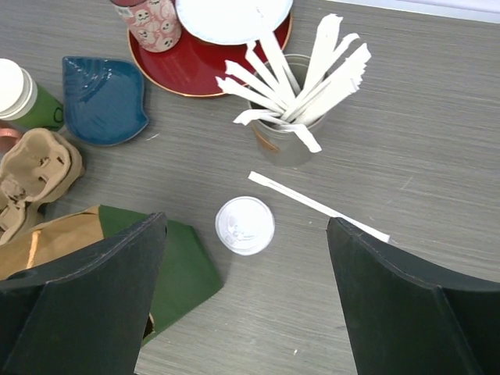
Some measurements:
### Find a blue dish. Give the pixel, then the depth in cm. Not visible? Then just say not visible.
101,101, 55.7 cm

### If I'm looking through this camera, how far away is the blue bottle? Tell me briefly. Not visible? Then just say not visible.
not visible

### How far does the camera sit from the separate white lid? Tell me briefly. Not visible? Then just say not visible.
46.9 cm, roughly.

